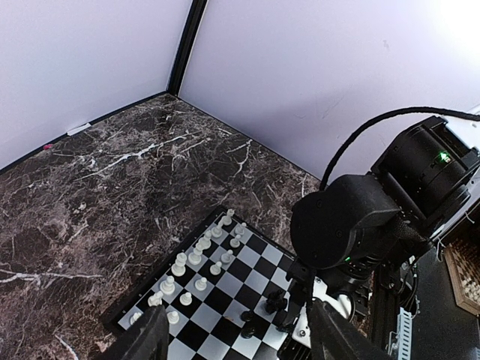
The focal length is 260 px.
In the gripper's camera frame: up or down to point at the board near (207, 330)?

In the wrist camera image, pointing straight at the board near (207, 330) requires the gripper to move down.

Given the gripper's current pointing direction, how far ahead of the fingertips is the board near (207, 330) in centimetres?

For the fingertips to be even with the board near (207, 330), the arm must advance 12.4 cm.

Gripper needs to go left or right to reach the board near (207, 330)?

With respect to the fingers, the board near (207, 330) is located on the left.

